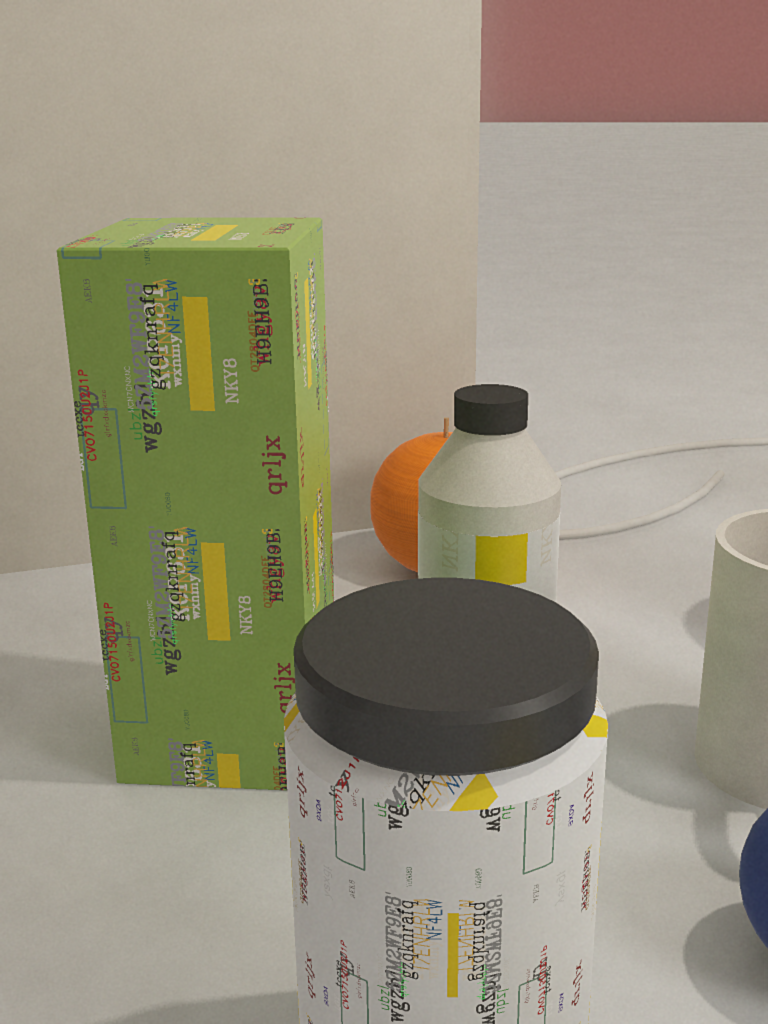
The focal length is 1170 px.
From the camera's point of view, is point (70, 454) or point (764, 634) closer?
point (764, 634)

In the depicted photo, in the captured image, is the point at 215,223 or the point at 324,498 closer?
the point at 215,223

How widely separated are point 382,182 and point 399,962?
441 mm

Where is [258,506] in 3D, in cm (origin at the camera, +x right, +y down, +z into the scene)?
(-4.2, -0.2, 38.8)

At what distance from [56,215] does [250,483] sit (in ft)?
0.81

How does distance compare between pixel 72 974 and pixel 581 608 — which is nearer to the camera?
pixel 72 974

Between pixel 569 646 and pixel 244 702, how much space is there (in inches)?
7.44

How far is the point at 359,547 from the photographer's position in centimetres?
64.2

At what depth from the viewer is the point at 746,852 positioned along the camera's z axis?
1.105 ft

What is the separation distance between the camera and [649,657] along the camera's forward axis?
521mm

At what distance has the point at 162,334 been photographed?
1.213 ft

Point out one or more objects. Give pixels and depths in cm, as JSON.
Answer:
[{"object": "box", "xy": [202, 482], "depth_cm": 38.7}]

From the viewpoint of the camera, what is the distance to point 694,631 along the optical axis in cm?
54.4

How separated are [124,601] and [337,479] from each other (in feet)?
0.85

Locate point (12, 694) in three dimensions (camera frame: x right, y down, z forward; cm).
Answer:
(-15.8, 7.8, 49.7)

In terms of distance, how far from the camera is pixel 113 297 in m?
0.37

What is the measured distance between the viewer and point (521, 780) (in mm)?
238

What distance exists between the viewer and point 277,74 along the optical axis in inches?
22.36
